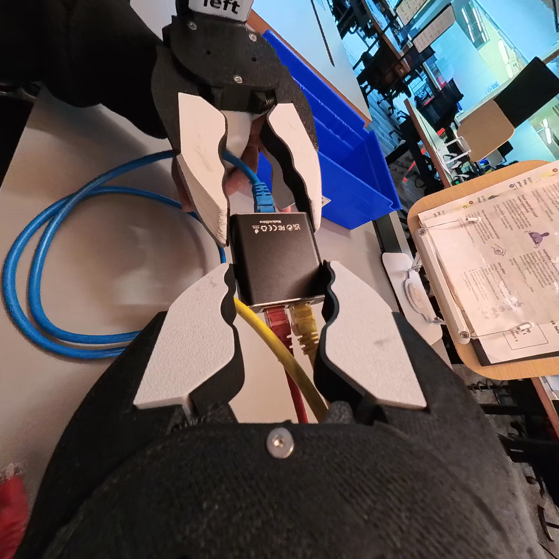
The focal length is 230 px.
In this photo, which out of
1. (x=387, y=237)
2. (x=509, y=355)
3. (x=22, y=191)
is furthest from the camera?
(x=387, y=237)

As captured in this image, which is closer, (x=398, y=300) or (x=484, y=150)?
(x=398, y=300)

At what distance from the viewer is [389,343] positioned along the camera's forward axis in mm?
78

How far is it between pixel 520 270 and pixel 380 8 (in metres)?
4.21

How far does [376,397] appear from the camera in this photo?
62 millimetres

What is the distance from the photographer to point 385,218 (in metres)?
0.64

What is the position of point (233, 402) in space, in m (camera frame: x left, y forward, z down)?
(0.044, 0.226, 0.119)

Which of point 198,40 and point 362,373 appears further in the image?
point 198,40

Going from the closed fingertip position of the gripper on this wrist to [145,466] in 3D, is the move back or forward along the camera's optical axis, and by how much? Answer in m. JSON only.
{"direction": "back", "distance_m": 0.098}

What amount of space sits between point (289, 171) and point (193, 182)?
0.07 metres

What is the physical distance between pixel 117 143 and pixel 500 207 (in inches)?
22.83

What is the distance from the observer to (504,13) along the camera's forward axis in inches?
165.40

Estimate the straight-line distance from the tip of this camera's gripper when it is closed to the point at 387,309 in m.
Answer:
0.07

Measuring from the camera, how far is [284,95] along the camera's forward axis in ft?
0.54

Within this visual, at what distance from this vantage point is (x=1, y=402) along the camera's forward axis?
143mm

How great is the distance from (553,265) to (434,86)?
17.684 feet

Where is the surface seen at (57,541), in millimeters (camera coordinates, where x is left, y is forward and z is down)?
(37, 39, 44)

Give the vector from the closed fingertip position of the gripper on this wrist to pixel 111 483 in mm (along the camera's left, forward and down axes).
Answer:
(32, -100, 47)

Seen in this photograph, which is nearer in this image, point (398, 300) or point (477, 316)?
point (477, 316)

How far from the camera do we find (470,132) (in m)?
1.61

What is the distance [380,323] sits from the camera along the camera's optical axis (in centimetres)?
8.6

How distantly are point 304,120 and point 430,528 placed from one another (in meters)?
0.20

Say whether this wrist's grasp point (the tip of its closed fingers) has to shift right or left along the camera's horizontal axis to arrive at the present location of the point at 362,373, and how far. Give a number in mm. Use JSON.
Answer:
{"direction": "right", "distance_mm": 24}

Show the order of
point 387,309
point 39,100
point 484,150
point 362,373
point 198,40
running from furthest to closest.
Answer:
point 484,150
point 39,100
point 198,40
point 387,309
point 362,373

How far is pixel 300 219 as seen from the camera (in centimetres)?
14.5

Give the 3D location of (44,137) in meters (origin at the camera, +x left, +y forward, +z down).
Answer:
(0.209, 0.208, -0.126)

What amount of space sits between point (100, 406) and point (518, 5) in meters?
7.60
